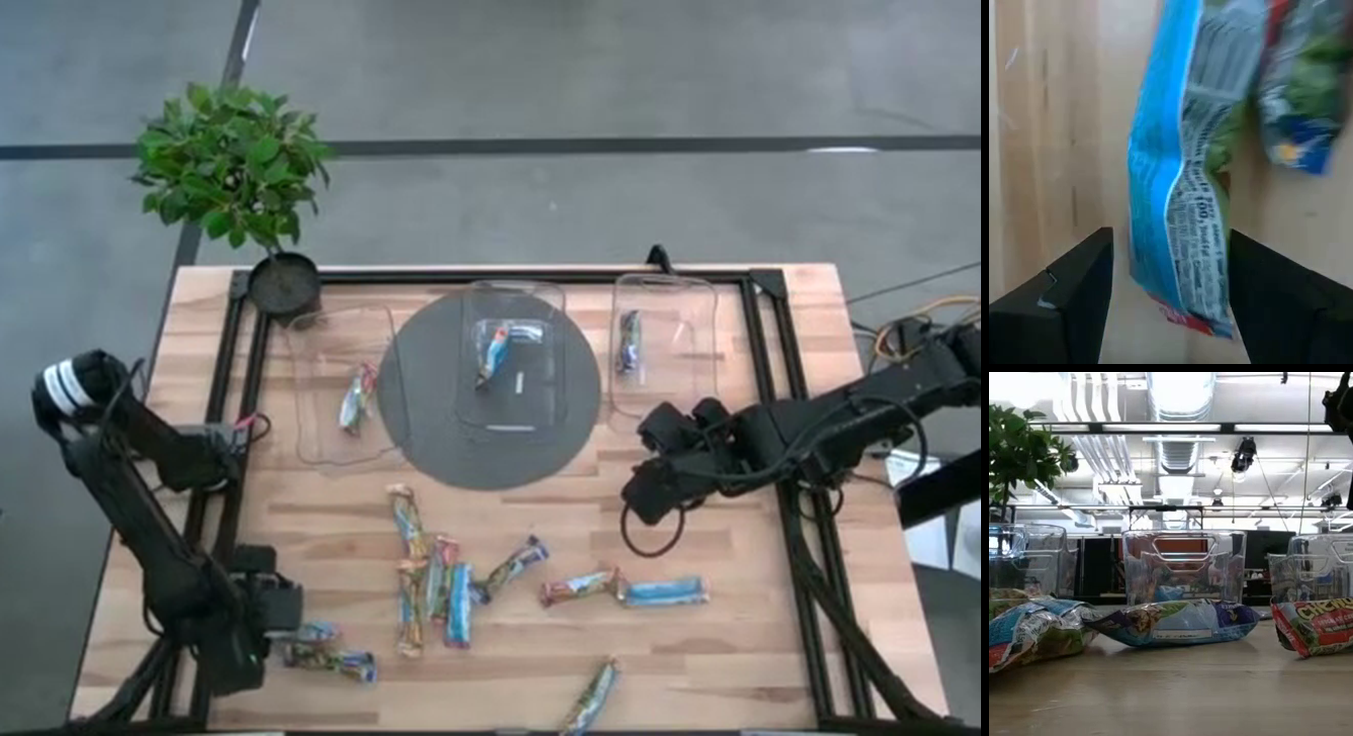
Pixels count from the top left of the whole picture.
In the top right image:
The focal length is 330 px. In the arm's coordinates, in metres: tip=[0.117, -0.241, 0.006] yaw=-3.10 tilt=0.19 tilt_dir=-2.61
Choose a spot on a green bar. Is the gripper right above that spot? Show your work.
Green bar: pixel (1308, 82)
Going straight down, the gripper lands at: (1167, 243)
Error right in the picture ≈ 0.044 m
Error up in the picture ≈ 0.052 m
Picture right, in the arm's axes = (cos(yaw), sin(yaw)) = (cos(-3.10), sin(-3.10)) = (-0.999, -0.042)
Picture up, in the arm's axes = (-sin(yaw), cos(yaw)) = (0.042, -0.999)
Move = error right · picture right + error up · picture up = 0.044 · (-0.999, -0.042) + 0.052 · (0.042, -0.999) = (-0.042, -0.054) m
Goal = tip + move = (0.117, -0.241) + (-0.042, -0.054) = (0.075, -0.295) m
Length of the move = √((-0.042)² + (-0.054)²) = 0.068 m
Lined up (within 0.02 m)? 0.068 ≥ 0.02, so no
